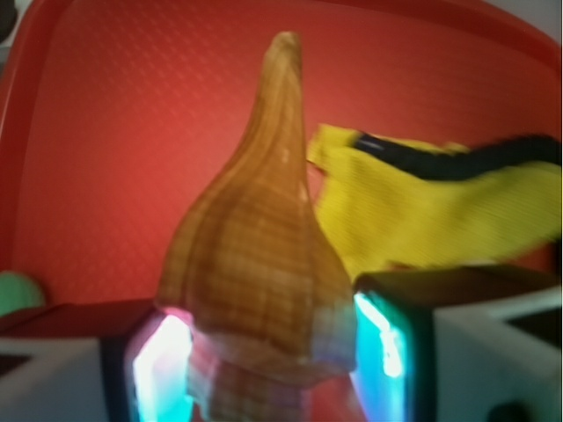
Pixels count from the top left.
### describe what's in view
A brown, wood-like tapered object is between the gripper's jaws over a red tray, with a yellow and black fabric-like item to the right and part of something green at the left edge.

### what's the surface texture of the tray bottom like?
fine, bumpy grid-like texture

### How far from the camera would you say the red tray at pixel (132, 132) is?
around 16.8 cm

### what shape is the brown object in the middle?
bulbous, tapering to a narrow tip

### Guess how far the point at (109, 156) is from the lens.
around 16.7 cm

